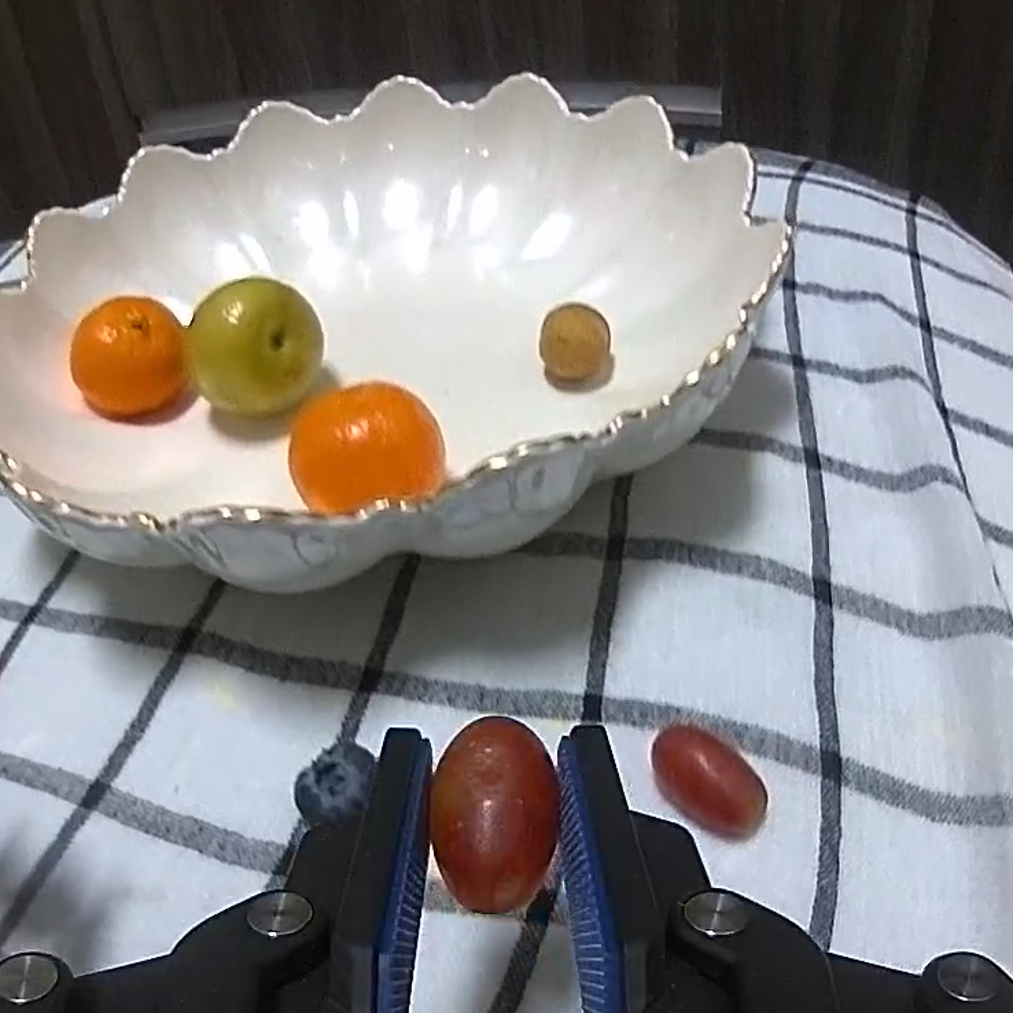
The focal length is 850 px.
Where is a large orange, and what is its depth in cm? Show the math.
Pixel: (361, 442)
Edges: (289, 460), (440, 431)
Size in pixels = √((440 − 289)² + (460 − 431)²) = 154 px
Actual size ≈ 4.3 cm
Distance = focal length × actual size / size in pixels = 850 × 4.3 / 154 = 23.7 cm
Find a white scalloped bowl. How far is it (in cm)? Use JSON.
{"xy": [430, 225], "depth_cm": 36.3}
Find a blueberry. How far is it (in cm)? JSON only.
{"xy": [331, 789], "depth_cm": 18.4}
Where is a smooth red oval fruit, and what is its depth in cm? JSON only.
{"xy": [492, 802], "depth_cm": 11.3}
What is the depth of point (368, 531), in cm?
18.5
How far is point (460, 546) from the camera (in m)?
0.205
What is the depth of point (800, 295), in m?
0.322
